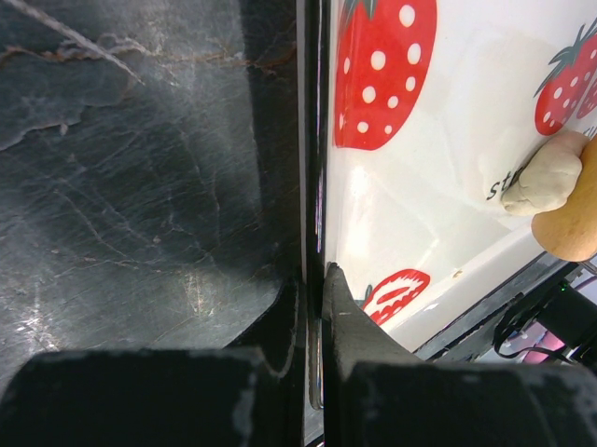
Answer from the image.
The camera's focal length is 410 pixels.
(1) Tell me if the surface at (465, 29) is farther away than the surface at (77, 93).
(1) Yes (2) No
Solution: 1
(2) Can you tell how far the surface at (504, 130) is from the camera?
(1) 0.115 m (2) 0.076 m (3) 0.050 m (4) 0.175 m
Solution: 4
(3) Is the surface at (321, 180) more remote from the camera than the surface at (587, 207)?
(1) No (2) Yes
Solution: 1
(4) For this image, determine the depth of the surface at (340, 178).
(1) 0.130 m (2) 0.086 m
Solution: 1
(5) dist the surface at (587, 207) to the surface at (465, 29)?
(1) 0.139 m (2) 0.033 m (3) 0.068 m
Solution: 1
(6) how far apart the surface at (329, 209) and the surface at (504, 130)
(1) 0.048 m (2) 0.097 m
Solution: 2
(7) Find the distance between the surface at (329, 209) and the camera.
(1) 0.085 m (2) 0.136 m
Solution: 2
